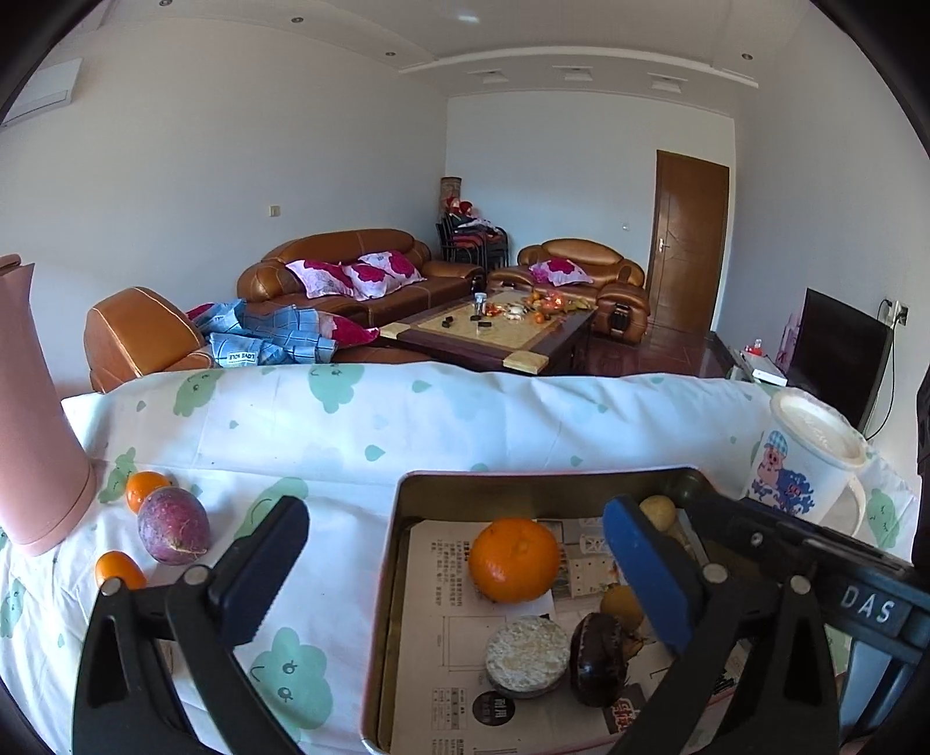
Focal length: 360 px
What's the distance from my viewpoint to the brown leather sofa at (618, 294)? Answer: about 2.828 m
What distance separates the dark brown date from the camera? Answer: about 0.101 m
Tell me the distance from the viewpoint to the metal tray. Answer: about 0.205 m
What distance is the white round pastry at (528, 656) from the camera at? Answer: about 0.111 m
